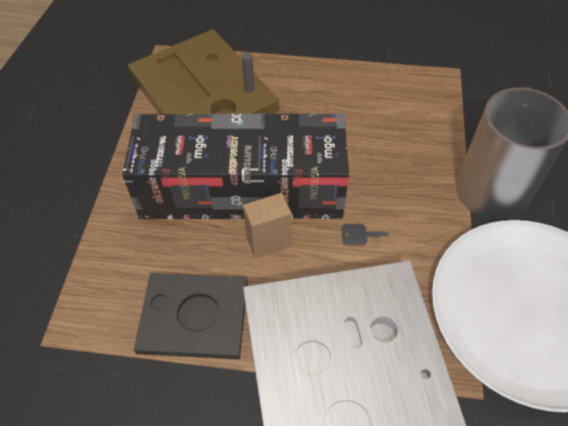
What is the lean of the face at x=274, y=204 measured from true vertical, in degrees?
90
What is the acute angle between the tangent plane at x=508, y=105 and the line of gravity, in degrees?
0
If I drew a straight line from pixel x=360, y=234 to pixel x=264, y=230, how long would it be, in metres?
0.105
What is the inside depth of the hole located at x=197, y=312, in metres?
0.007
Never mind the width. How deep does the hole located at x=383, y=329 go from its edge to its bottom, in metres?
0.015
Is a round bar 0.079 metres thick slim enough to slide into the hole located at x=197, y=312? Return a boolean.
False
